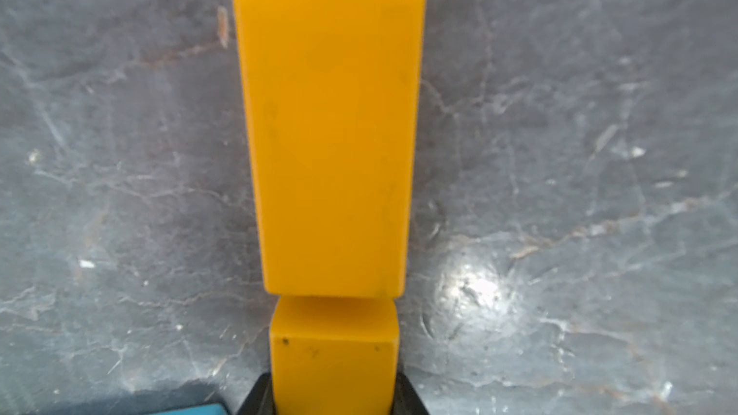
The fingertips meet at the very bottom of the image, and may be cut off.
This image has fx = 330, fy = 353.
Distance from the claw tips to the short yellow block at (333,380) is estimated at 0.022 m.
